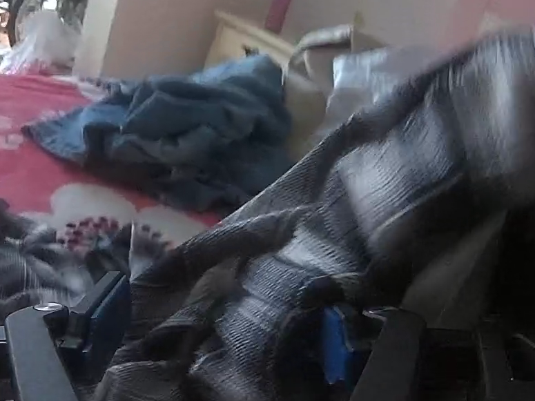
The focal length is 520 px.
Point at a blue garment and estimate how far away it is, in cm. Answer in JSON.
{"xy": [200, 141], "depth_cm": 61.9}
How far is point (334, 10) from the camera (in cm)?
185.0
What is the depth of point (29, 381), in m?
0.073
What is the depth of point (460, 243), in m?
0.115
